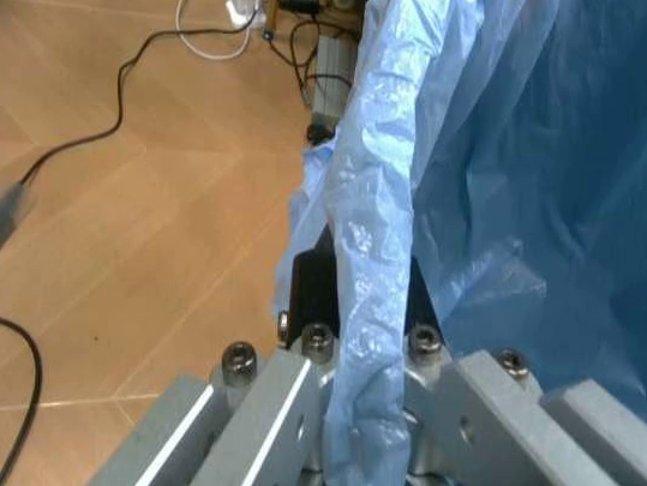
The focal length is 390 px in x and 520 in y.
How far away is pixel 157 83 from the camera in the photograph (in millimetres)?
894

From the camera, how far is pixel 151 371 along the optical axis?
1.919ft

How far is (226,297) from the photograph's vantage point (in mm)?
673

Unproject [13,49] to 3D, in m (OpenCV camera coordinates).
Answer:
(-0.692, -0.324, 0.853)

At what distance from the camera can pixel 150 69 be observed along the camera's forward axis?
0.913 m

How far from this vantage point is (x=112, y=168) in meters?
0.750

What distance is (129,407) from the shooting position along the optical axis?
1.820 ft

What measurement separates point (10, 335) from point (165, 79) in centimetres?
52.6

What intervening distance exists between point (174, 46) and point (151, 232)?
455mm

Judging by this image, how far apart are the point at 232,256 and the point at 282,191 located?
170mm

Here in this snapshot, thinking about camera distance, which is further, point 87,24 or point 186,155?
point 87,24

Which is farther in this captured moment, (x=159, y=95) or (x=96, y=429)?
(x=159, y=95)

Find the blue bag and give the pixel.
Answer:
[511, 132]

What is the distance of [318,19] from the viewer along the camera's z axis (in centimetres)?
118.0

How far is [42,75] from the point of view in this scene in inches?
32.80

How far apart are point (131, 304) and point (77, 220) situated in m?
0.170

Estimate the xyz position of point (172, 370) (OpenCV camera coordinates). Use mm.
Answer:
(-233, 148, 595)

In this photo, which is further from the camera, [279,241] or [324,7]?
[324,7]
